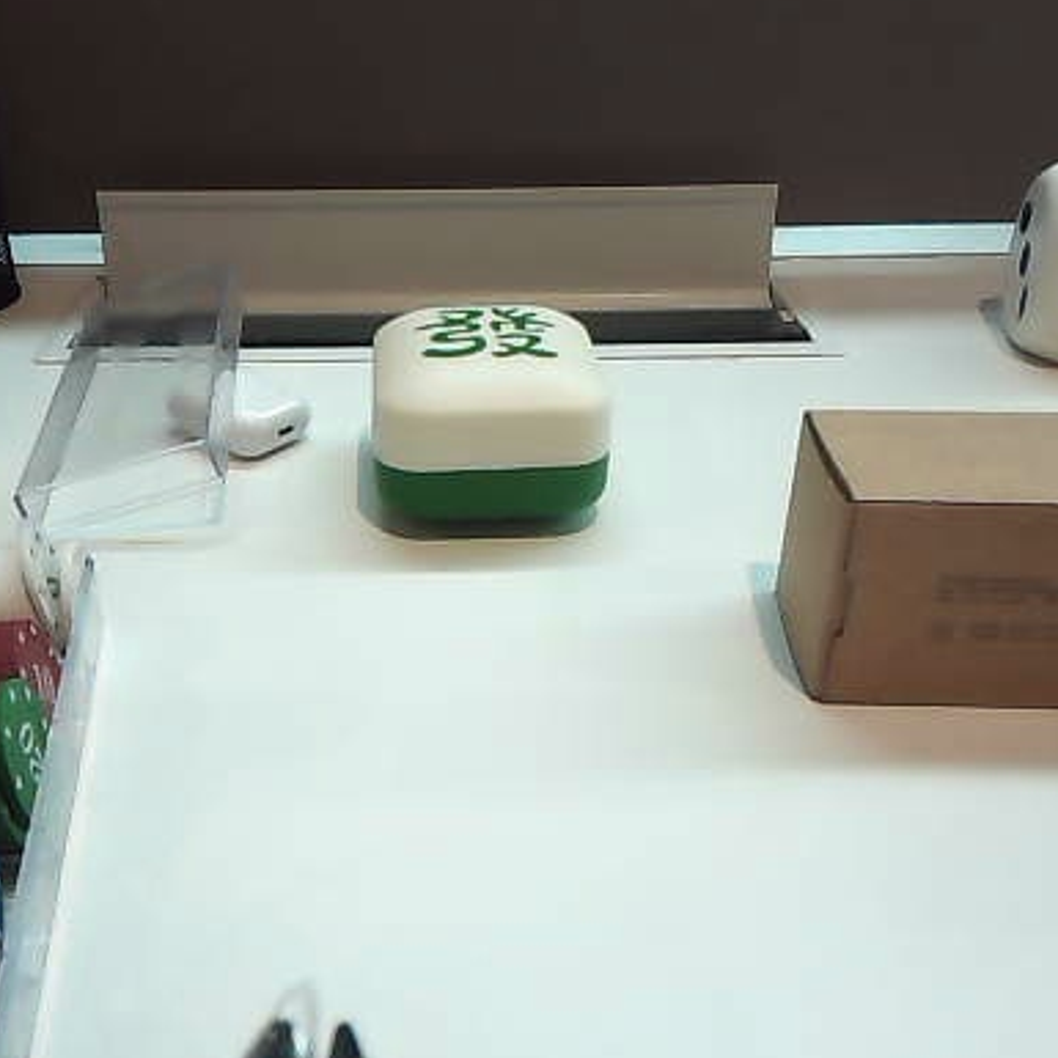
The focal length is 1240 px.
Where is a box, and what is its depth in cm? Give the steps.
Position in the image: (974, 556)
Endpoints: (1029, 706), (1032, 417)
Size in pixels = √((1032 - 1029)² + (706 - 417)²) = 289 px
True size ≈ 8.7 cm
Depth = focal length · true size / size in pixels = 1240 · 8.7 / 289 = 37.3 cm
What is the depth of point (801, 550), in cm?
38.6
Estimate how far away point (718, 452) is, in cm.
52.0
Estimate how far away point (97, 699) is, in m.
0.380
